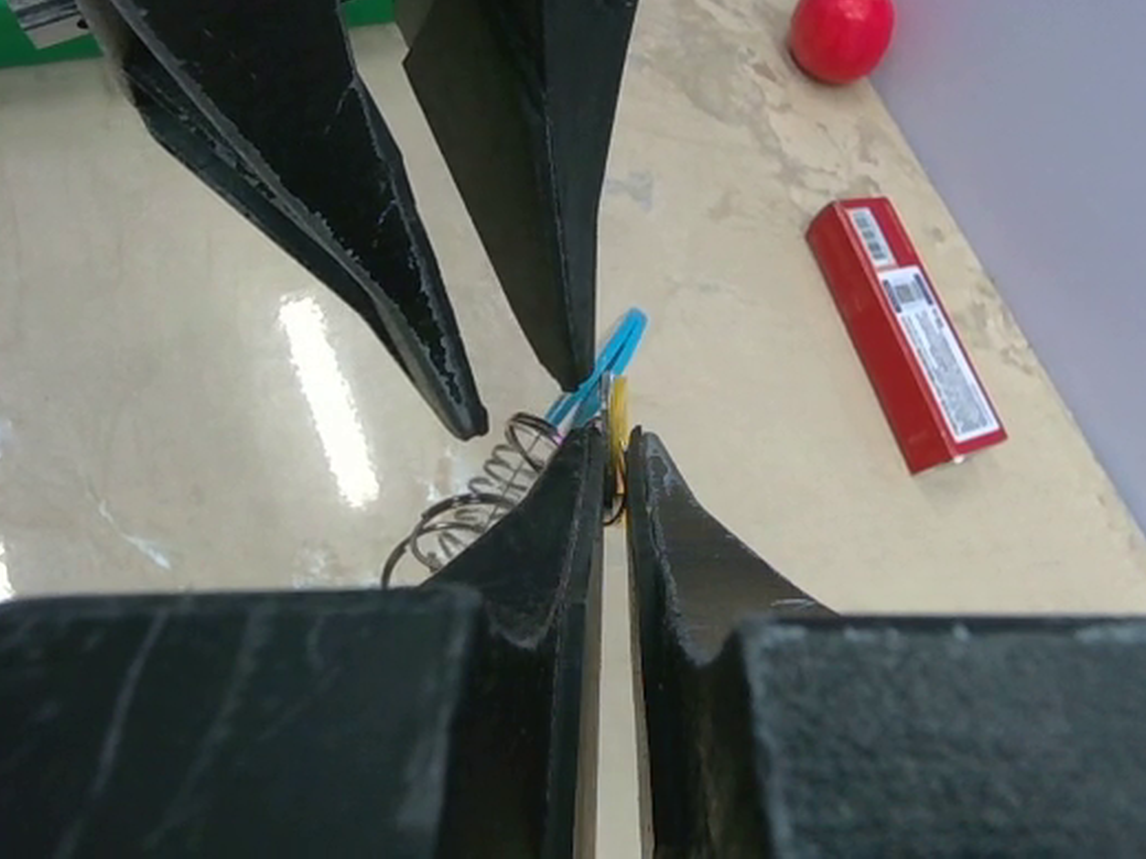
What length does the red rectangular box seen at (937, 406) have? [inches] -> 7.2 in
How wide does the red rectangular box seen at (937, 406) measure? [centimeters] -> 6.2 cm
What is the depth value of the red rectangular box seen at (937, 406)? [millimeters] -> 540 mm
